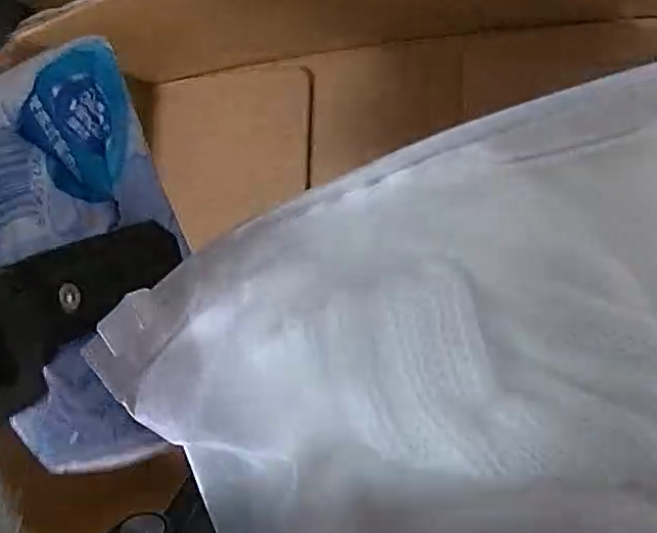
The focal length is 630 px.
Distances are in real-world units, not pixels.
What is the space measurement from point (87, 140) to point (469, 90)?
6.44 inches

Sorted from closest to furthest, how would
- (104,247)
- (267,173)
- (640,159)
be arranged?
1. (640,159)
2. (104,247)
3. (267,173)

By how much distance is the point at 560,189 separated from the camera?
80 mm

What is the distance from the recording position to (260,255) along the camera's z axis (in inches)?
3.79

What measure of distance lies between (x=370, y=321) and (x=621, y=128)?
0.044 metres

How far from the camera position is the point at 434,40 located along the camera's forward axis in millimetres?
264

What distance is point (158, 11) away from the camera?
26.0cm

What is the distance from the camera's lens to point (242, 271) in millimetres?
97

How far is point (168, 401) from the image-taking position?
101 millimetres

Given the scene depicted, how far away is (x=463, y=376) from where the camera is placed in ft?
0.280

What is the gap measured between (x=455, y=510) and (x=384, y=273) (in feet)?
0.119

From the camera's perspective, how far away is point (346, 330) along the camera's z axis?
0.091m

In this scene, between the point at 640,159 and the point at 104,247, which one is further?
the point at 104,247

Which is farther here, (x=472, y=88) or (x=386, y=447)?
(x=472, y=88)

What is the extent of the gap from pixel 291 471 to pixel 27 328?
3.06 inches

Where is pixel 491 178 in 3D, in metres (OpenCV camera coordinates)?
(0.022, -0.012, 0.084)

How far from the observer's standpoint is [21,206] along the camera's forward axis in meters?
0.151

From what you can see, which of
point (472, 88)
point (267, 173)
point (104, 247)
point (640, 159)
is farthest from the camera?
point (267, 173)

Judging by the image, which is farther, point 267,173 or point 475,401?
point 267,173

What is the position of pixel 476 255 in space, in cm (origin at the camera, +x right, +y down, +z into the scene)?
(2.0, -0.1, 8.5)

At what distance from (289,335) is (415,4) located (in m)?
0.188

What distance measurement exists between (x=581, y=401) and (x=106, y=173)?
0.132 meters

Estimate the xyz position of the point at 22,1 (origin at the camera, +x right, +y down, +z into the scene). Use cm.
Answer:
(-94.4, -73.4, 158.1)
